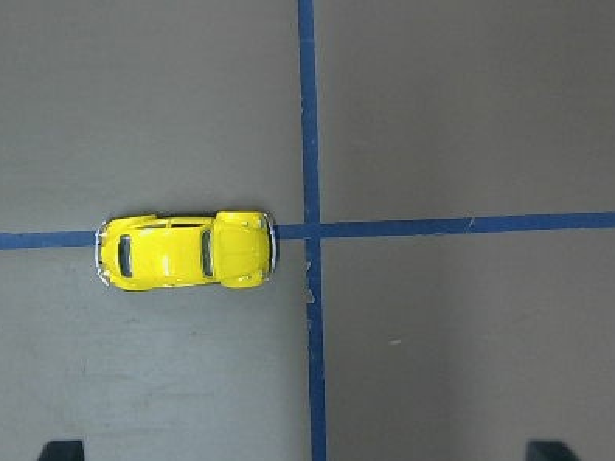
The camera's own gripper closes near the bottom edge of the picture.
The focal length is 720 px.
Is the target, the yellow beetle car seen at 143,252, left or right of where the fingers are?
I'd say left.
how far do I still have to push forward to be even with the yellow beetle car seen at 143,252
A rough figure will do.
Looks like 11 inches.
